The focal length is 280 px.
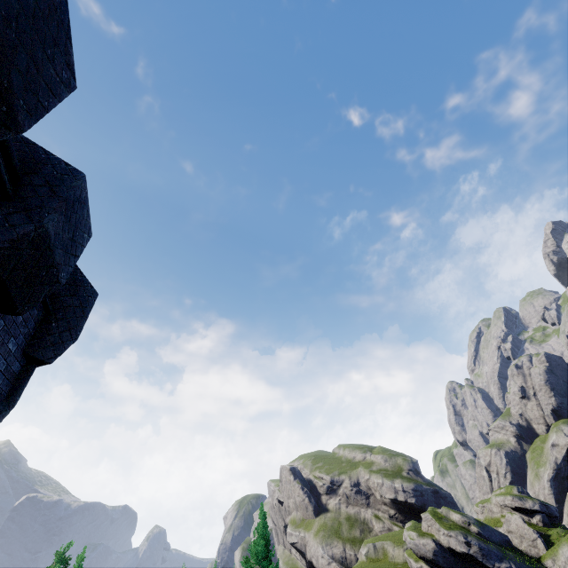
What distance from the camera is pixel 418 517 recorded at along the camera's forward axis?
198ft

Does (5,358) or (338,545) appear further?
(338,545)

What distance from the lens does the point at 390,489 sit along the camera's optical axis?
206 feet

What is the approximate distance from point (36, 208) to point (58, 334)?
2.98 meters

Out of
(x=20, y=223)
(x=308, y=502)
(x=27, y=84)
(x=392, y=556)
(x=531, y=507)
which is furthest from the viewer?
(x=308, y=502)

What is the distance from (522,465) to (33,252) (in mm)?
106018

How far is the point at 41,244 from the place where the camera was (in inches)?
141

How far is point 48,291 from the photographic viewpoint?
13.8ft

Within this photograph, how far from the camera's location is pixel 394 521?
6138 centimetres

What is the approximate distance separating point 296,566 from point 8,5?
330 ft

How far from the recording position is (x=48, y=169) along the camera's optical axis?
3963 millimetres

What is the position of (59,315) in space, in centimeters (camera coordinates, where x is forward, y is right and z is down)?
(556, -440, 62)

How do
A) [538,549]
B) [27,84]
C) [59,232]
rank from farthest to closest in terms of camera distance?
1. [538,549]
2. [59,232]
3. [27,84]

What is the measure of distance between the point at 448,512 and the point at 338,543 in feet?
92.1

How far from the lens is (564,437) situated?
6844 cm

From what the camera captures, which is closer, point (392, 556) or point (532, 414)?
point (392, 556)

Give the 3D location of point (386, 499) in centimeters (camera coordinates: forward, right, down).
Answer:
(6266, 2261, 4748)

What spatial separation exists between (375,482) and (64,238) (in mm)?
81063

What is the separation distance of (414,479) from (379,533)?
531 inches

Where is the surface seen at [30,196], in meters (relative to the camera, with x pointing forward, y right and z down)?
(3.60, -3.21, -1.11)

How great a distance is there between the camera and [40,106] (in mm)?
2793

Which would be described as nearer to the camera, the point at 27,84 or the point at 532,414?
the point at 27,84

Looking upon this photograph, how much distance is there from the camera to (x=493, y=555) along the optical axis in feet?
123
